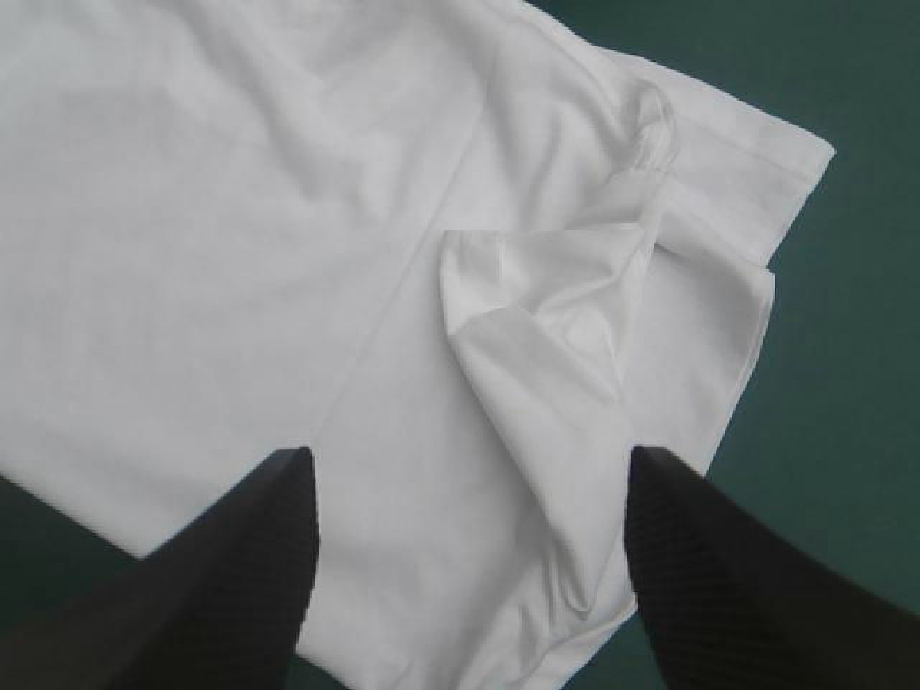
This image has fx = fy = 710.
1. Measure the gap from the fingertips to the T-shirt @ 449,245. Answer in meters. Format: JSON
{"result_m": 0.23}
